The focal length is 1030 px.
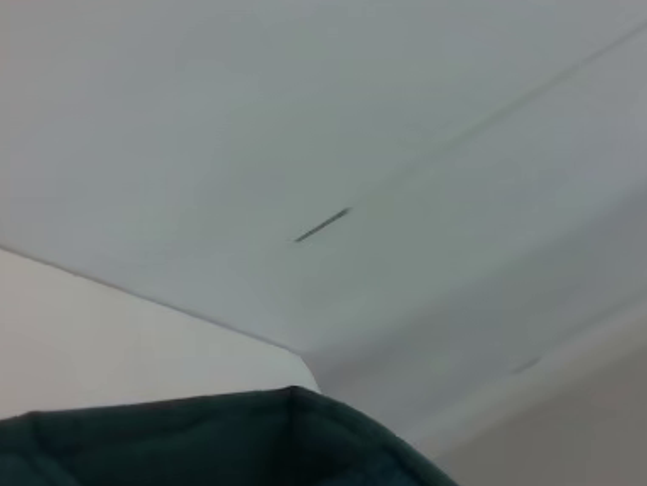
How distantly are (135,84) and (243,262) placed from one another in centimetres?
24.6

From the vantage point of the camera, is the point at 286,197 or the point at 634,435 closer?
the point at 286,197

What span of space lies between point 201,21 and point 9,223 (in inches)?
6.64

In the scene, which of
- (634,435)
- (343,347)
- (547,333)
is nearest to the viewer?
(343,347)

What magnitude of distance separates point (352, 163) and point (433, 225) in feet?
0.523

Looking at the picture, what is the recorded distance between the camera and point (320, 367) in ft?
3.292

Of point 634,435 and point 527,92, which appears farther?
point 634,435

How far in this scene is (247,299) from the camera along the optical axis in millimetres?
783

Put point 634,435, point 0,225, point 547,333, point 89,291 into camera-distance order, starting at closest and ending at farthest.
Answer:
1. point 0,225
2. point 89,291
3. point 547,333
4. point 634,435

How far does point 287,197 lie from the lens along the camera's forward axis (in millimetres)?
655

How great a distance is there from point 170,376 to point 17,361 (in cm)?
16.5

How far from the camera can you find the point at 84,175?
0.545 meters

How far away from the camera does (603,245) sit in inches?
39.48

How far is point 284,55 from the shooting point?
0.520 meters

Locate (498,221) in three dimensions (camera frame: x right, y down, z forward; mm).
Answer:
(142, -17, 838)

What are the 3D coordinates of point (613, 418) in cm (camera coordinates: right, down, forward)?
(41.2, 25.0, 146.9)

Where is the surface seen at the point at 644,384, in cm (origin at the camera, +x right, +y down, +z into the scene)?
(45.4, 20.1, 146.4)

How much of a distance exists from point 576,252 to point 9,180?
61.2 centimetres

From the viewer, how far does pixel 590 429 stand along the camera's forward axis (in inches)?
58.11

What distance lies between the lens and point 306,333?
90.1cm

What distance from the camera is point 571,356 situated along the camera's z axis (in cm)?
134.8

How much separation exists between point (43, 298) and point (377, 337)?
44.9cm

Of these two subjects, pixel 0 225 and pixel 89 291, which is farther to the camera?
pixel 89 291
